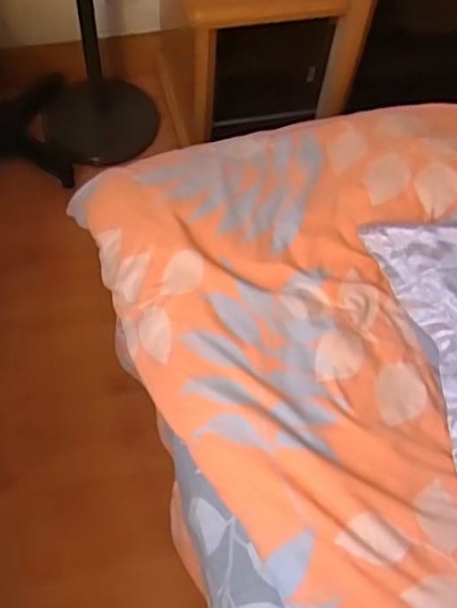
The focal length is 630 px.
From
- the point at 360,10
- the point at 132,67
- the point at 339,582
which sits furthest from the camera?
the point at 132,67

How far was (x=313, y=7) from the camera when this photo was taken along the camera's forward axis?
150.2 centimetres

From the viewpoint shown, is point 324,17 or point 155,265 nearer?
point 155,265

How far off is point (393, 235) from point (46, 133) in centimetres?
125.1

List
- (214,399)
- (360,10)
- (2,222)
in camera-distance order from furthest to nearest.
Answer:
(2,222), (360,10), (214,399)

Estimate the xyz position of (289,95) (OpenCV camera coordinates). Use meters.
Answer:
(0.159, -0.547, 1.738)

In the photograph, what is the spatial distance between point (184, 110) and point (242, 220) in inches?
38.21

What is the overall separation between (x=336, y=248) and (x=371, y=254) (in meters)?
0.056

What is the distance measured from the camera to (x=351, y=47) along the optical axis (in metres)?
1.548

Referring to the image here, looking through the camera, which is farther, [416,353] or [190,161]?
[190,161]

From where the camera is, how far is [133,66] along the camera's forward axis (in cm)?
205.0

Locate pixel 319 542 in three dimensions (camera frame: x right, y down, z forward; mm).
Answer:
(113, 295, 759)

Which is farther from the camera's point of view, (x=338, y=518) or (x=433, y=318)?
(x=433, y=318)

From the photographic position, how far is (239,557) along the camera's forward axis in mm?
829

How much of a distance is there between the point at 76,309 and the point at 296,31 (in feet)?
2.991

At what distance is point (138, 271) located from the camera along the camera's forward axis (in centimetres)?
100.2

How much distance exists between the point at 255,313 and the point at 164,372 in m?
0.159

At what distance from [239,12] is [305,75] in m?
0.308

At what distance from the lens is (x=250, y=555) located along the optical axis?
0.822 meters

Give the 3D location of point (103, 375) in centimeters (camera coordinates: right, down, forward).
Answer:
(-37.0, 21.2, 184.6)

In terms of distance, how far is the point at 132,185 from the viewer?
3.527 ft

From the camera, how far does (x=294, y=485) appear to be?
78.9cm

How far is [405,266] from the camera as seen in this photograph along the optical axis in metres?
0.938
